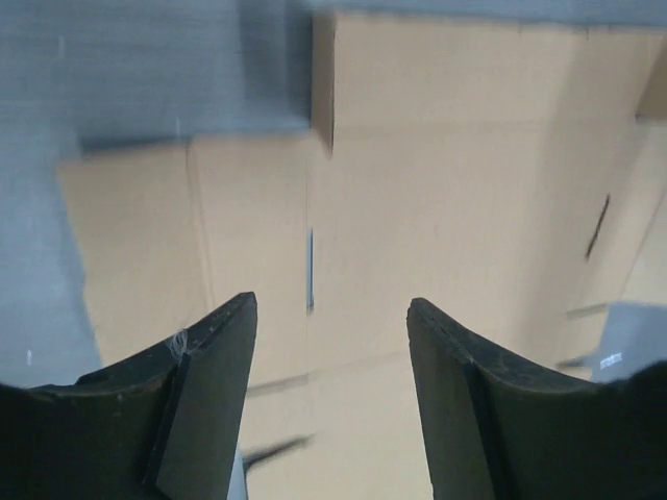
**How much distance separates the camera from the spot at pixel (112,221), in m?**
0.210m

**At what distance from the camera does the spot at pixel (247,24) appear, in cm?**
19.2cm

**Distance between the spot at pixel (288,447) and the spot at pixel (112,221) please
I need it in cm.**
23.0cm

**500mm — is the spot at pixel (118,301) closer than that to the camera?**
yes

